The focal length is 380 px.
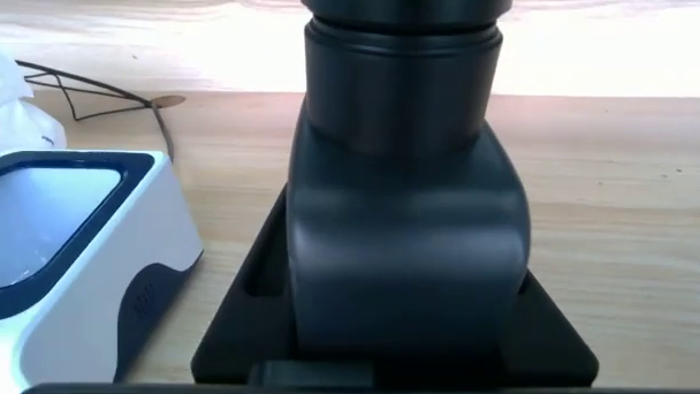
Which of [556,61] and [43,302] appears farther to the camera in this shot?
[556,61]

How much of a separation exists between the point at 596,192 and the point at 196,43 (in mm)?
448

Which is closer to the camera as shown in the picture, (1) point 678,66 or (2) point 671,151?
(2) point 671,151

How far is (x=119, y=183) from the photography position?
0.562 feet

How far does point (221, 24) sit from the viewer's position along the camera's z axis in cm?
44.3

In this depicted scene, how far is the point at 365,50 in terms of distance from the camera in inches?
2.23

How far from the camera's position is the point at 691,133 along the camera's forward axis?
332 millimetres

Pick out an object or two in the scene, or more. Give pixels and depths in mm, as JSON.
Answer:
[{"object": "black bottle", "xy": [398, 161], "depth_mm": 63}]

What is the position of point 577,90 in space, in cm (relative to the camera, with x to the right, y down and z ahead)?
(23.8, -11.1, 39.8)

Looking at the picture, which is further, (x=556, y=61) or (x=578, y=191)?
(x=556, y=61)

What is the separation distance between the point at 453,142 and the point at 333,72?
0.075ft

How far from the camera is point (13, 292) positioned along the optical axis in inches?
4.91

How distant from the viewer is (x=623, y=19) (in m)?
0.357

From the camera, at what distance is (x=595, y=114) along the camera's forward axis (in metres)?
0.369

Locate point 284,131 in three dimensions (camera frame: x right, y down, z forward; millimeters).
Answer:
(-65, -65, 380)

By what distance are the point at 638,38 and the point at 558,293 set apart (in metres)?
0.311

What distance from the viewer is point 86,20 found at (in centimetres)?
45.7

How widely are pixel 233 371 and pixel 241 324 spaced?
0.034 feet
